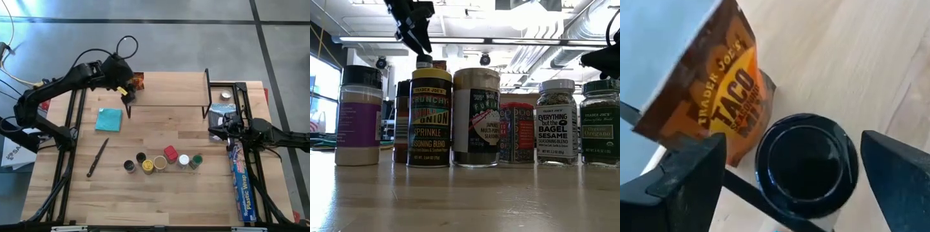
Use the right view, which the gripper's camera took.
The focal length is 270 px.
To center on the orange-brown taco packet at (706, 89), the arm must translate left.
